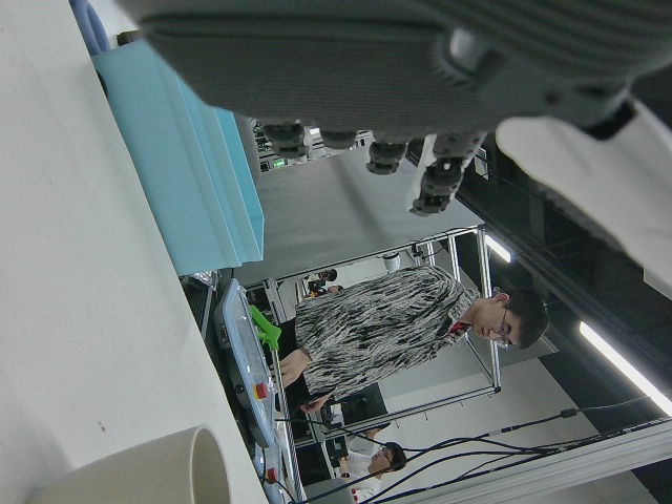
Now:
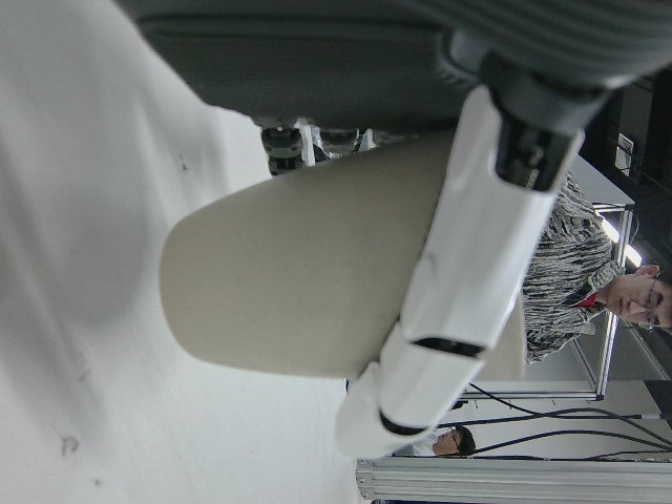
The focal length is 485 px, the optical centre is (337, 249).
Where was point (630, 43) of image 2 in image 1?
on the gripper
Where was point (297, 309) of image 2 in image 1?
out of view
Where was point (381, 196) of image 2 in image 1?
out of view
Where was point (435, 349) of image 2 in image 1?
out of view
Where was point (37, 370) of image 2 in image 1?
out of view
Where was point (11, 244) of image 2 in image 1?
out of view
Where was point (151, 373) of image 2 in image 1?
out of view
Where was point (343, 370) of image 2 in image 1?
out of view
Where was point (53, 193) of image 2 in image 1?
out of view
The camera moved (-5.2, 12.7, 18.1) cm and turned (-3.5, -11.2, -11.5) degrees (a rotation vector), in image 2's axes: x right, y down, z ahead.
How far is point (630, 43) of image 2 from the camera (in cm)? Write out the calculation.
Same point in image 1: it moves with the camera, so can't triangulate
Depth ~ 6.2 cm
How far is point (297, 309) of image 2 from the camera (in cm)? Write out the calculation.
Same point in image 1: out of view, so can't triangulate
Depth ~ 11.7 cm
